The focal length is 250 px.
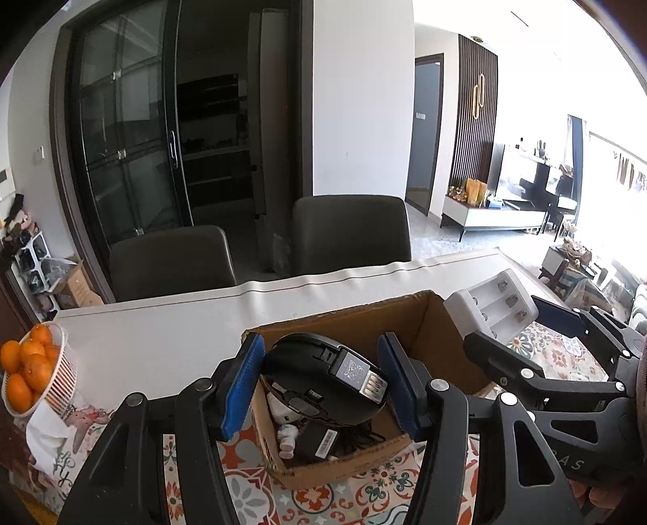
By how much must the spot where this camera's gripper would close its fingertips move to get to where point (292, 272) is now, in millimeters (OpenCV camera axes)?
(-90, -41, 652)

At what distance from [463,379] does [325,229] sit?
58.1cm

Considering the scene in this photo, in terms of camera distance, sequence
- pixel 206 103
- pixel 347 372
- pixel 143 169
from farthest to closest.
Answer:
pixel 206 103, pixel 143 169, pixel 347 372

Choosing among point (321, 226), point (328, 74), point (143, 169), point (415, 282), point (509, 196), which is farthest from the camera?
point (509, 196)

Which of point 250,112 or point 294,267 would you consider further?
point 250,112

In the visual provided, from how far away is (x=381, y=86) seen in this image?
105.3cm

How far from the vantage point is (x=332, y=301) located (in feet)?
1.692

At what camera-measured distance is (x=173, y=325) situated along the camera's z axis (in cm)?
44.3

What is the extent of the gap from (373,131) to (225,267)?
44.89 inches

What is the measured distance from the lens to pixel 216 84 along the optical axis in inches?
88.95

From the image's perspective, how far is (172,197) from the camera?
122.2 centimetres

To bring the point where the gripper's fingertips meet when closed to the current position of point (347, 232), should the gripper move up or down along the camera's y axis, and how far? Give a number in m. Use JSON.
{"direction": "up", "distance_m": 0.166}

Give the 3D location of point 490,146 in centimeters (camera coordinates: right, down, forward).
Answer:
(205.0, -155.5, 219.0)

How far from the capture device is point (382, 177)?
1392mm

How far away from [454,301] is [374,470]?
25.7 centimetres

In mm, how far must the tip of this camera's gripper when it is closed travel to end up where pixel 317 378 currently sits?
45

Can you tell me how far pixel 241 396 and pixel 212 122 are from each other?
137.94 inches

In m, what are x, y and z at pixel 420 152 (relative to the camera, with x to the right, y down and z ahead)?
(1.546, -1.900, 3.290)

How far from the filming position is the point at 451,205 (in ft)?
7.881

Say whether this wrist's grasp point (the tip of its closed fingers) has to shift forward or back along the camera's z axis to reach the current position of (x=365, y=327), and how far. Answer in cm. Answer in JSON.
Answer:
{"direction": "forward", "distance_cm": 16.0}

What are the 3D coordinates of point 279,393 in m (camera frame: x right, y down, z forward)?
(-0.019, 0.054, 0.104)

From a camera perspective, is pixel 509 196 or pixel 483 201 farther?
pixel 509 196

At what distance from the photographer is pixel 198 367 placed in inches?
14.49

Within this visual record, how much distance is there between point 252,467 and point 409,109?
165.2 centimetres

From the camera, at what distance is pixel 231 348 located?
16.07 inches

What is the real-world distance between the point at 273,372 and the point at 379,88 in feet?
4.842

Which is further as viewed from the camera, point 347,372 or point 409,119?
point 409,119
